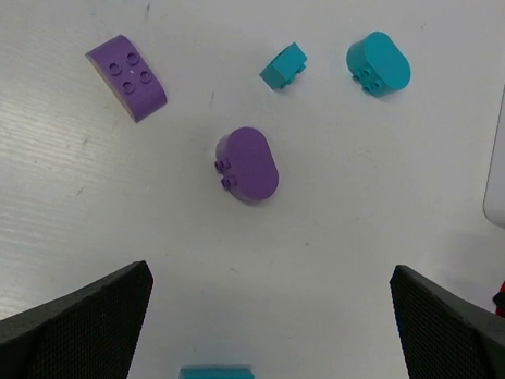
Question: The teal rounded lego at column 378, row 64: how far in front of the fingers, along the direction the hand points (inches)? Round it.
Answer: ~12in.

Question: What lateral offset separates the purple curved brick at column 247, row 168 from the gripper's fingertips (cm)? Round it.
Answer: Left by 3cm.

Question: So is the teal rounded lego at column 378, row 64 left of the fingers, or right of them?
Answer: Right.

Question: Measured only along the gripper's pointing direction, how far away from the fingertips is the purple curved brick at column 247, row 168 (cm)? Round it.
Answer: ~18cm.

